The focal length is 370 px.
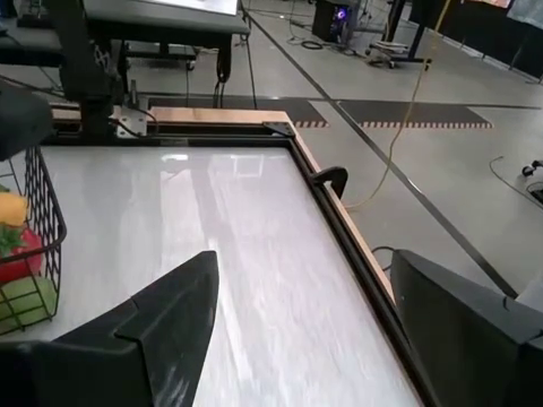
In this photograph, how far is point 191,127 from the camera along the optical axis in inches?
29.68

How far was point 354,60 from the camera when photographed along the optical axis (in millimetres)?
4367

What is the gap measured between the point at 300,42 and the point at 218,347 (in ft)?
15.84

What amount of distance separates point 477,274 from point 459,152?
4.556ft

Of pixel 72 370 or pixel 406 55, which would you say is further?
pixel 406 55

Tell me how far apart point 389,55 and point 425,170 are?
2394 mm

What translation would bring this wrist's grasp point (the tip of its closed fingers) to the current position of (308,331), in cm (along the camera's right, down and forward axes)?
(3.2, 13.1, 31.9)

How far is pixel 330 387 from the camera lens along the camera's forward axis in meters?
0.38

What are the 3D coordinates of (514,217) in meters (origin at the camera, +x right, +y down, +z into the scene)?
(1.488, 0.087, 2.231)

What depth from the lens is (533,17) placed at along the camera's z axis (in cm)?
460.7

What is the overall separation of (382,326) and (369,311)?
0.079ft

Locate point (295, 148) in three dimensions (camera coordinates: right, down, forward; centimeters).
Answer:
(4.9, -11.1, 74.4)

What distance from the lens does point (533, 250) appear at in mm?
2005

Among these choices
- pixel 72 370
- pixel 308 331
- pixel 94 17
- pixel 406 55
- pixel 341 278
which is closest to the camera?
pixel 72 370

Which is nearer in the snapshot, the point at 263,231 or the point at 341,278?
the point at 341,278

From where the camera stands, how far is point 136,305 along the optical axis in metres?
0.07

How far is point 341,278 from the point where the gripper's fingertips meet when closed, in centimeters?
40.9

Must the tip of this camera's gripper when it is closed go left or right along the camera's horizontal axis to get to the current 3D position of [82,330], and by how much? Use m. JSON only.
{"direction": "left", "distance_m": 0.043}

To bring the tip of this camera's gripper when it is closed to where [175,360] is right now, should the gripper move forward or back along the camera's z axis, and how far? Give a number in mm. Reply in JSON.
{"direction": "back", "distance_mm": 36}

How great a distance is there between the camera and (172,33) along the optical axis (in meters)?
0.94

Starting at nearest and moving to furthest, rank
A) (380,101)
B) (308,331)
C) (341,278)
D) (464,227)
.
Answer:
(308,331)
(341,278)
(464,227)
(380,101)

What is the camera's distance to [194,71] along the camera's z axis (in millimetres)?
3279

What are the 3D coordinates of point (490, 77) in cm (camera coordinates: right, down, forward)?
(281.4, -162.2, 468.2)

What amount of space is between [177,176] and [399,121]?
2.88 m

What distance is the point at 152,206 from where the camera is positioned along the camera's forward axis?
0.56 m

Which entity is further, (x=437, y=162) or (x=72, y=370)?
(x=437, y=162)

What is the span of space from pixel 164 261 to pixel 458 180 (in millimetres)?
2479
